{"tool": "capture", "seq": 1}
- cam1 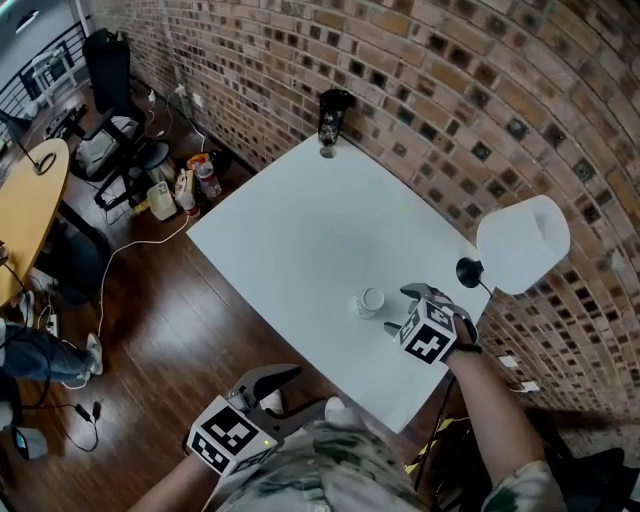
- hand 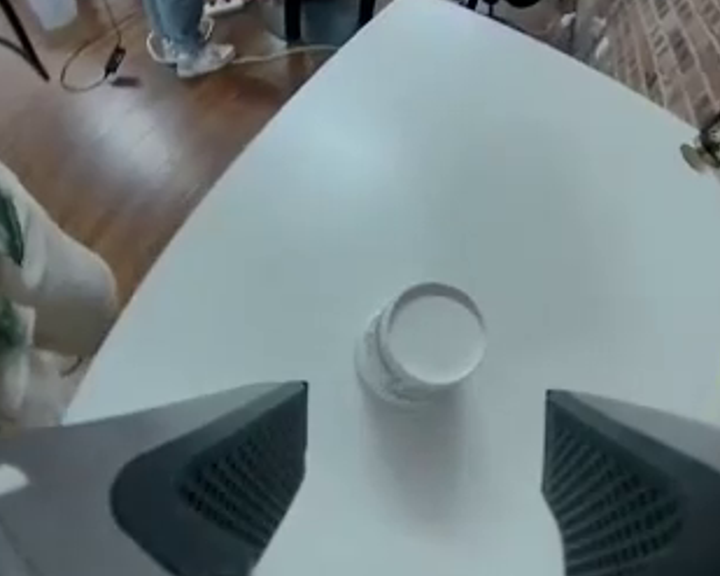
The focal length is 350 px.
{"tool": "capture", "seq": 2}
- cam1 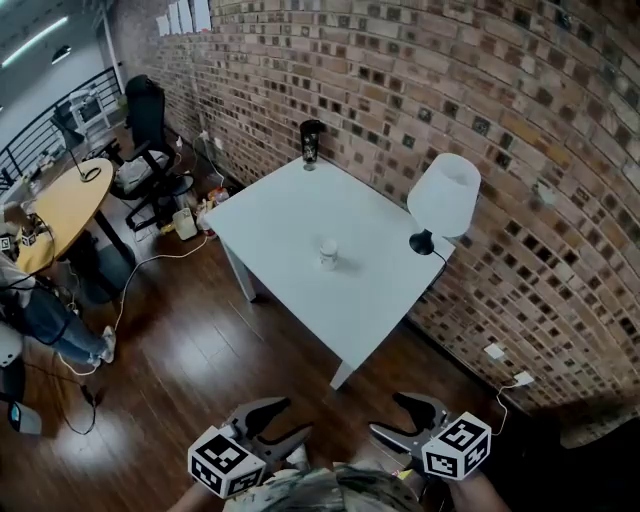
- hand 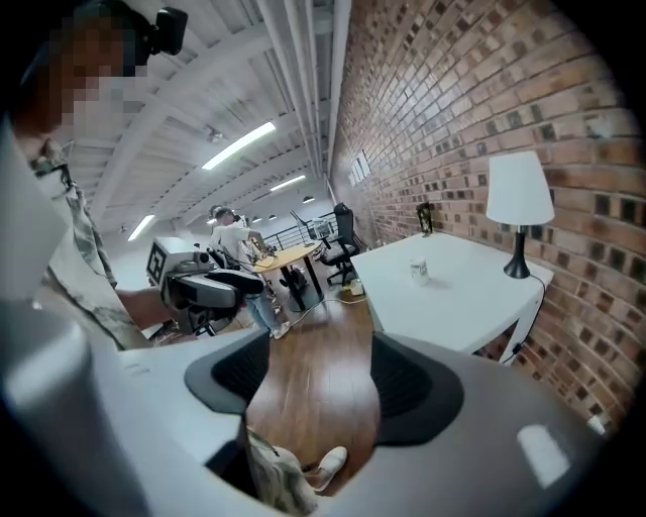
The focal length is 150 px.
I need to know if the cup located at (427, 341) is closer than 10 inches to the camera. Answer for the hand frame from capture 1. yes
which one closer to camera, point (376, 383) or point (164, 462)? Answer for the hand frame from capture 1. point (164, 462)
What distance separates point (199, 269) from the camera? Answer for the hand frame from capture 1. approx. 10.8 inches
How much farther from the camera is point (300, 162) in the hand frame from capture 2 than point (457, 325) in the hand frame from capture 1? 148.7 inches
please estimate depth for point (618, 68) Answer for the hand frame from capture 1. approx. 36.0 inches
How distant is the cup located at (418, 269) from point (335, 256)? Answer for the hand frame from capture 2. approx. 68.5 inches
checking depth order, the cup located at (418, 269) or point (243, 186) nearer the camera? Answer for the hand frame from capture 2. the cup located at (418, 269)
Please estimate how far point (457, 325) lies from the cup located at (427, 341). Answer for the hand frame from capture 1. approx. 0.7 inches
